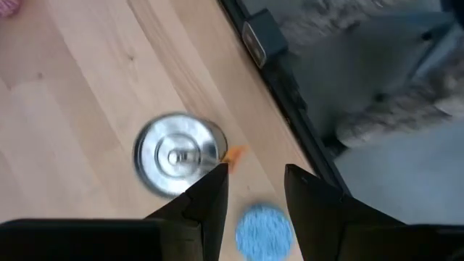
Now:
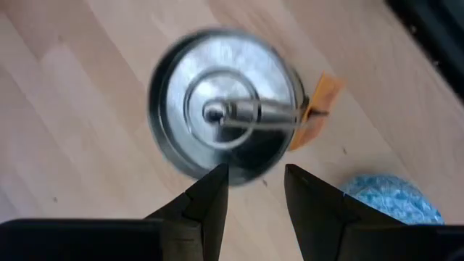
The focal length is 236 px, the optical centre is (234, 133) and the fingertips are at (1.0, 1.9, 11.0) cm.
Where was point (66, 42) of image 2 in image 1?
[45, 80]
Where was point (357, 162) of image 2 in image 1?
[255, 195]
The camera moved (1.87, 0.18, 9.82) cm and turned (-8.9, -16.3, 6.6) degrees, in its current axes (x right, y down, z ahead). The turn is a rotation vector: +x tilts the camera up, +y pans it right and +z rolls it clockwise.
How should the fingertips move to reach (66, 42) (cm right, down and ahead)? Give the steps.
Same point in image 1: (45, 80)
Lens distortion: small
Corrected for the turn = (45, 80) rotated by (8.9, 16.3, -6.6) degrees = (126, 68)
Disparity in x = 126 - 66 = 60 px
Pixels from centre = 126 - 234 = -108 px
Depth = (focal length × move right - pixels from centre × move ahead) / disparity = (236 × 1.87 - (-108) × 9.82) / 60 = (441.32 - (-1060.56)) / 60 = 1501.88 / 60 = 25.0 cm
Right of the camera ≈ -18.1 cm
Down from the camera ≈ -9.8 cm
From the fingertips = (right, down, depth) - fingertips = (-18.1, -9.8, 25.0) - (1.0, 1.9, 11.0) = (-19.1, -11.7, 14.0) cm
Between the fingers? no
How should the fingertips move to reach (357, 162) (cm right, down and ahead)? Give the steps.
Same point in image 1: (255, 195)
Lens distortion: small
Corrected for the turn = (255, 195) rotated by (8.9, 16.3, -6.6) degrees = (330, 153)
Disparity in x = 330 - 357 = -27 px
Pixels from centre = 330 - 234 = 96 px
Depth = (focal length × move right - pixels from centre × move ahead) / disparity = (236 × 1.87 - 96 × 9.82) / (-27) = (441.32 - 942.72) / (-27) = -501.4 / (-27) = 18.6 cm
Right of the camera ≈ 9.9 cm
Down from the camera ≈ 2.4 cm
From the fingertips = (right, down, depth) - fingertips = (9.9, 2.4, 18.6) - (1.0, 1.9, 11.0) = (8.9, 0.5, 7.6) cm
Between the fingers? no
